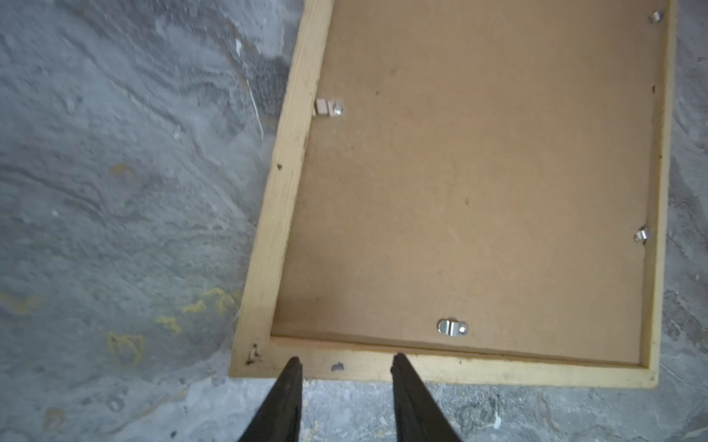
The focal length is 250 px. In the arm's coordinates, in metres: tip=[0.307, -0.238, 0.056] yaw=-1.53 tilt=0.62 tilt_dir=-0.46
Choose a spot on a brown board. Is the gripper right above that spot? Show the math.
Brown board: at (473, 194)
Where the gripper would land: (325, 344)
Offset right in the image ~ 0.100 m
Offset up in the image ~ 0.076 m
Image right, in the arm's axes = (cos(yaw), sin(yaw)) = (cos(-1.53), sin(-1.53)) = (0.041, -0.999)
Image up, in the arm's axes = (-sin(yaw), cos(yaw)) = (0.999, 0.041)
Move = offset right * image right + offset up * image up = 0.100 * (0.041, -0.999) + 0.076 * (0.999, 0.041) = (0.080, -0.097) m
New position = tip + move = (0.307, -0.238) + (0.080, -0.097) = (0.387, -0.335) m
Distance to move = sqrt(0.080**2 + (-0.097)**2) = 0.126 m
Lined up (within 0.02 m)? 0.126 >= 0.02, so no
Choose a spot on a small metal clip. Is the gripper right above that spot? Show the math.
Small metal clip: at (451, 327)
Where the gripper would land: (325, 344)
Offset right in the image ~ 0.081 m
Offset up in the image ~ -0.002 m
Image right, in the arm's axes = (cos(yaw), sin(yaw)) = (cos(-1.53), sin(-1.53)) = (0.041, -0.999)
Image up, in the arm's axes = (-sin(yaw), cos(yaw)) = (0.999, 0.041)
Move = offset right * image right + offset up * image up = 0.081 * (0.041, -0.999) + (-0.002) * (0.999, 0.041) = (0.001, -0.081) m
New position = tip + move = (0.307, -0.238) + (0.001, -0.081) = (0.308, -0.319) m
Distance to move = sqrt(0.001**2 + (-0.081)**2) = 0.081 m
Lined up (within 0.02 m)? 0.081 >= 0.02, so no
